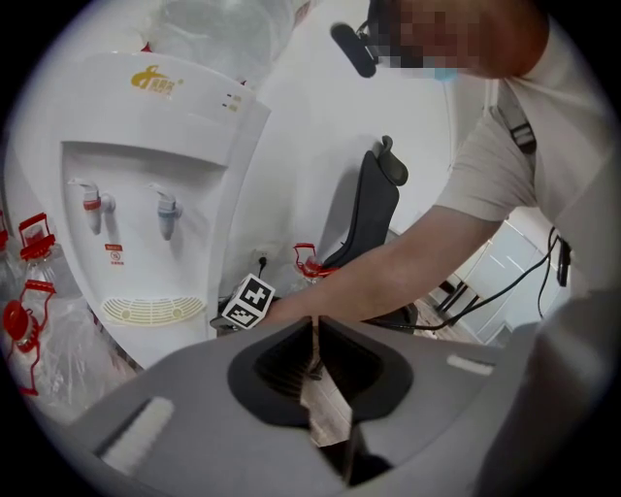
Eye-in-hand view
Question: What's the distance from my viewpoint to the spot at (235, 207)? Report lengths in mm. Format: JSON
Answer: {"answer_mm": 205}

Question: So how far away from us is the spot at (391, 176) in this picture? Report lengths in mm. Format: JSON
Answer: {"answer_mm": 682}

Question: Work out how far the spot at (411, 182) is from the camera's viewpoint. Report lengths in mm. Format: JSON
Answer: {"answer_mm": 1005}

